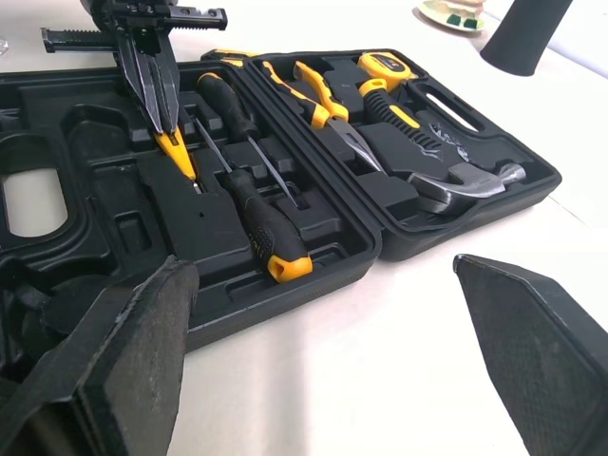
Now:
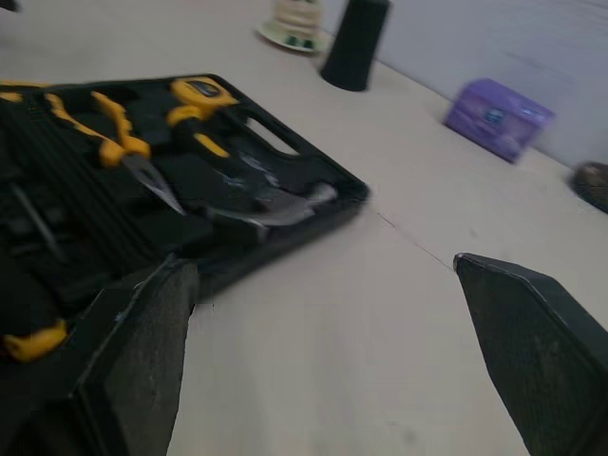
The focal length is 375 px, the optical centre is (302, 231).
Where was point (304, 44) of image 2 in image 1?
[465, 23]
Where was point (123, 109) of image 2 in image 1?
[321, 78]
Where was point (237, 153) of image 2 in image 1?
[428, 126]
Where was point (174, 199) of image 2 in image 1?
[378, 162]
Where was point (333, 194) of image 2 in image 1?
[524, 174]
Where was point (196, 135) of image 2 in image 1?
[389, 106]
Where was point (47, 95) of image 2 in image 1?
[264, 62]
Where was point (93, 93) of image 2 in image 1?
[297, 62]
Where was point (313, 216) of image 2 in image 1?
[507, 192]
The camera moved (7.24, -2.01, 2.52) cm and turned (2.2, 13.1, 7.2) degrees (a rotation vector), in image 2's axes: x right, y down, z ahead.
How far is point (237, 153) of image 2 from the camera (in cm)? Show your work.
Match in image 1: (428, 126)
Lens distortion: small
With the camera's turn undone = (428, 126) rotated by (-2.2, -13.1, -7.2) degrees = (325, 137)
Shift in x = 325 − 237 = 88 px
Pixels from centre = 325 − 302 = 23 px
Depth = (focal length × move right − pixels from centre × move ahead) / shift = (375 × 7.24 − 23 × 2.52) / 88 = (2715 − 57.96) / 88 = 2657.04 / 88 = 30.2 cm
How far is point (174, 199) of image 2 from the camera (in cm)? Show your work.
Match in image 1: (378, 162)
Lens distortion: small
With the camera's turn undone = (378, 162) rotated by (-2.2, -13.1, -7.2) degrees = (283, 174)
Shift in x = 283 − 174 = 109 px
Pixels from centre = 283 − 302 = -19 px
Depth = (focal length × move right − pixels from centre × move ahead) / shift = (375 × 7.24 − (-19) × 2.52) / 109 = (2715 − (-47.88)) / 109 = 2762.88 / 109 = 25.3 cm
